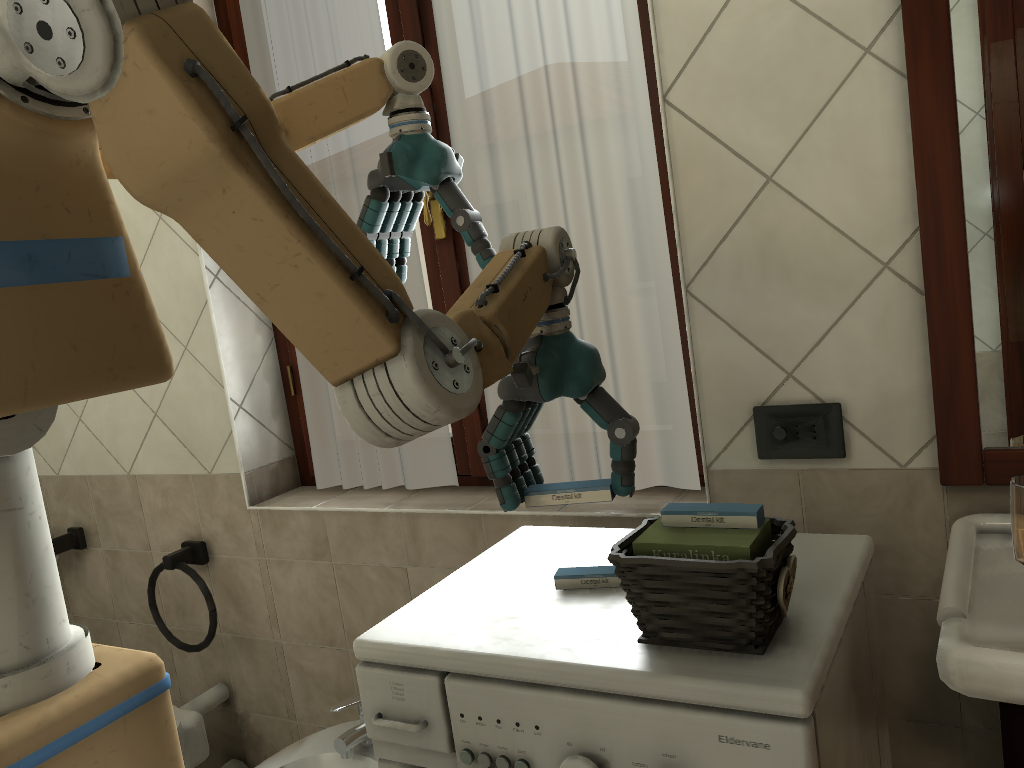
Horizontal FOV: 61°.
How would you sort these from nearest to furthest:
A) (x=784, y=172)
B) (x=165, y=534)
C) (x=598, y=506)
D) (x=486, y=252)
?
(x=486, y=252) → (x=784, y=172) → (x=598, y=506) → (x=165, y=534)

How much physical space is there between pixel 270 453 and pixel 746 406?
116.0 centimetres

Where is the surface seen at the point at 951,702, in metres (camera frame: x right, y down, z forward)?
(0.658, 0.477, 1.305)

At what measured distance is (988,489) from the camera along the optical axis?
4.026 feet

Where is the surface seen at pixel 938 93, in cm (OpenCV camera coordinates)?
(55.5, -37.8, 113.6)

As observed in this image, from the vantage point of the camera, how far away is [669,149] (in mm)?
1357

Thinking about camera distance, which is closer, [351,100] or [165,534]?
[351,100]

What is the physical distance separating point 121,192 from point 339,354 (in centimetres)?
154.8

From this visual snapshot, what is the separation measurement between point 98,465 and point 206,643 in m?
0.569

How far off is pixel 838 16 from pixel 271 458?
148.6 cm

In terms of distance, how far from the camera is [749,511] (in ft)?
3.095

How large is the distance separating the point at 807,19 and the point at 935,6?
0.170 meters

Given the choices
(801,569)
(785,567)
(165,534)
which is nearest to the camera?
(785,567)

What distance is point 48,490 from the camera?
92.81 inches

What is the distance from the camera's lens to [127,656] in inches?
32.01

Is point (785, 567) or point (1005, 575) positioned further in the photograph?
point (1005, 575)

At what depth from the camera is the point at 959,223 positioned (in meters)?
1.152

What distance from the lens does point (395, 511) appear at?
1764 mm

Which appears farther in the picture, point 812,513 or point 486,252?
point 812,513

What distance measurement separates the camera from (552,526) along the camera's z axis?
56.91 inches

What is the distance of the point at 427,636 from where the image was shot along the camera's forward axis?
1072 millimetres

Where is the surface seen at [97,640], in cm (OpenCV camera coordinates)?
(-112.9, 69.9, 237.6)

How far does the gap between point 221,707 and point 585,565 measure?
1357 mm
